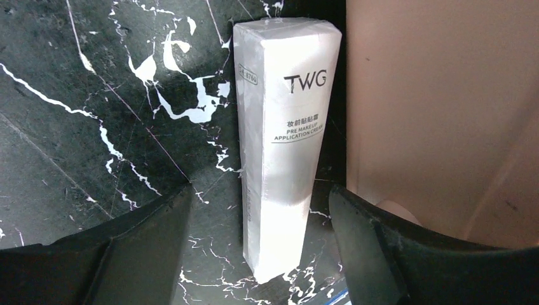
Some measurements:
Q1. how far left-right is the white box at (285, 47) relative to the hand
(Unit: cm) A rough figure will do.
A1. 1 centimetre right

